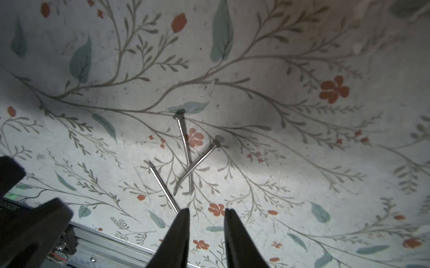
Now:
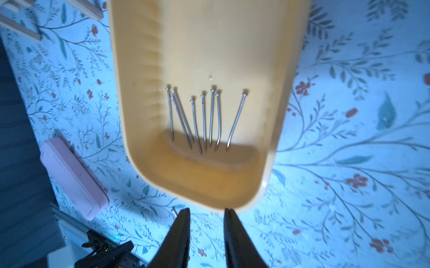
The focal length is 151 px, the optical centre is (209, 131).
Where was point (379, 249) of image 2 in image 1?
out of view
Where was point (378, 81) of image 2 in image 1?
out of view
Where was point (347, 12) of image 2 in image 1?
out of view
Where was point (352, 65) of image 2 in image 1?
out of view
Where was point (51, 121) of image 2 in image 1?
out of view
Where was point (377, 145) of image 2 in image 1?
out of view
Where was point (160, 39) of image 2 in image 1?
out of view
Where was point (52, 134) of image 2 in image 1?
out of view
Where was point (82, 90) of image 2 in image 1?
out of view
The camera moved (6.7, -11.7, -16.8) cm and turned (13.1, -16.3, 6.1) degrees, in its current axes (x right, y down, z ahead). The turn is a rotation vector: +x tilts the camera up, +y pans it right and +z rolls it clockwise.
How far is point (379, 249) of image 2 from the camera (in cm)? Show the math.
In image 1: out of view, so can't triangulate
Estimated depth ≈ 16.4 cm
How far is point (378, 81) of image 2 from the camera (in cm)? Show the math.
In image 1: out of view, so can't triangulate
Estimated depth ≈ 12.9 cm
